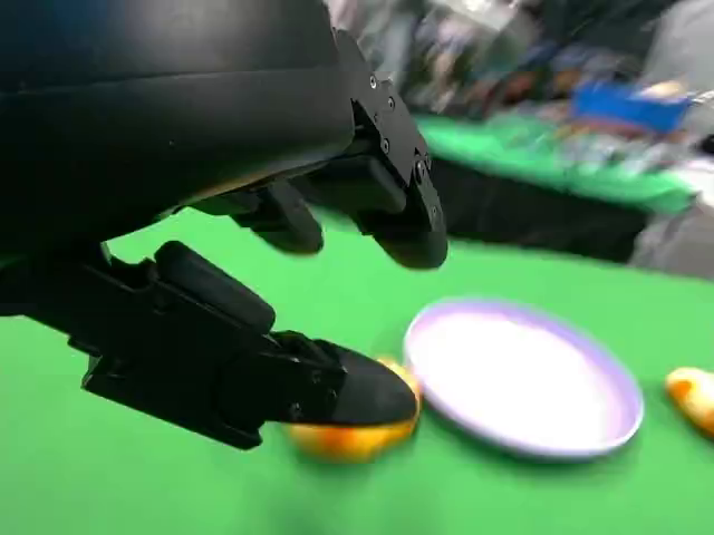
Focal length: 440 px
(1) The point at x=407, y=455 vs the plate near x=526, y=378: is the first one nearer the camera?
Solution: yes
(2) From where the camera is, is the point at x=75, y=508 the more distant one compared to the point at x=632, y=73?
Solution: no
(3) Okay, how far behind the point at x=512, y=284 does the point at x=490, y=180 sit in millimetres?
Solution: 403
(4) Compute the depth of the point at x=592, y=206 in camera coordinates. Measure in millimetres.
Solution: 988
